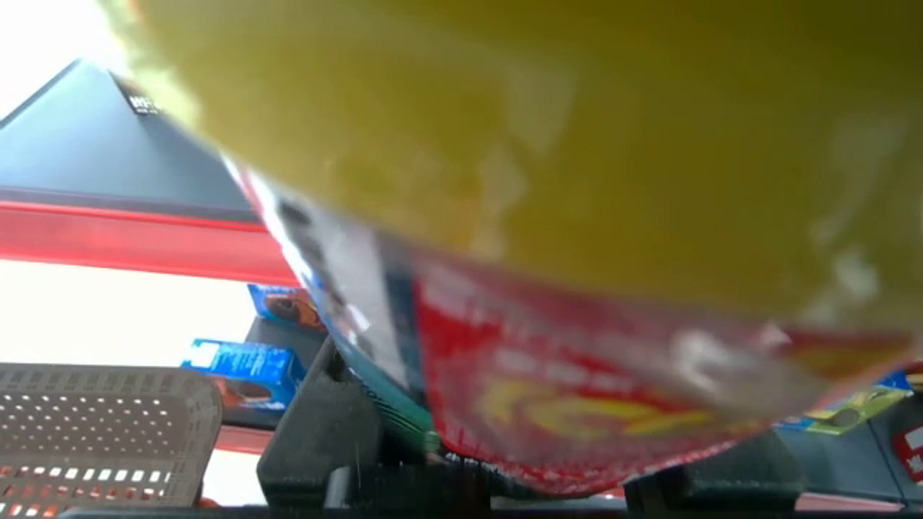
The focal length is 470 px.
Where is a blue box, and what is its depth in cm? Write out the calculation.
Pixel: (254, 369)
Edges: (239, 406), (245, 343)
Size in the image = √((245 − 239)² + (406 − 343)²) = 63 px
Real size ≈ 7.4 cm
Depth = focal length × real size ÷ size in the image = 470 × 7.4 ÷ 63 = 55.2 cm
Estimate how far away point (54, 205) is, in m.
0.28
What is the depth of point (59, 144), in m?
0.31
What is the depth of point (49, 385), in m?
0.26
